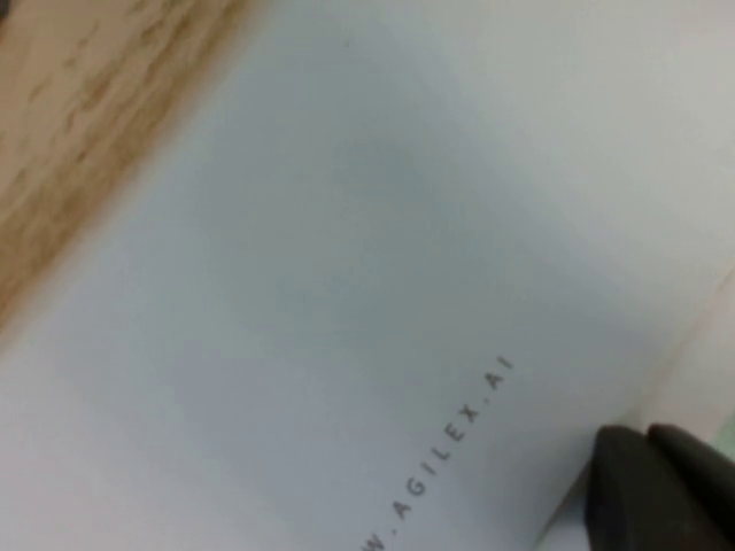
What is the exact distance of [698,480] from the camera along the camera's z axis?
9.3 centimetres

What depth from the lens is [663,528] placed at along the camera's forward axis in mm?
82

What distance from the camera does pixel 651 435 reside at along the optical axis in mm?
108

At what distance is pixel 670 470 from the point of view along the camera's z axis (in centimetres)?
9.6

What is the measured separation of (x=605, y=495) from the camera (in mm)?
104

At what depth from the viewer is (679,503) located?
0.284 ft
